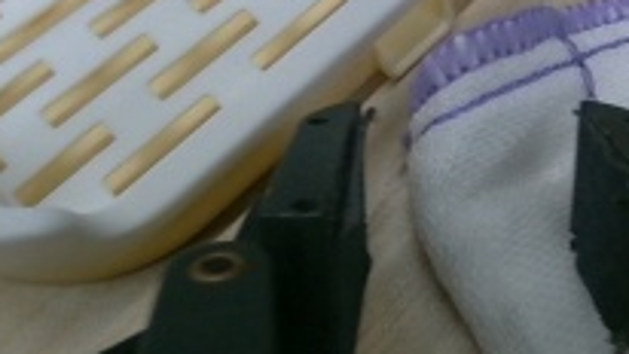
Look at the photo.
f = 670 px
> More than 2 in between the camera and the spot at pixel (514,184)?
yes
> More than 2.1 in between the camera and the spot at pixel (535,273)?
yes
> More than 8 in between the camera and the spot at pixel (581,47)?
no
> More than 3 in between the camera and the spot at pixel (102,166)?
yes
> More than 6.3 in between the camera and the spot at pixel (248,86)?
no
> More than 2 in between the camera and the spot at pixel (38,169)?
yes
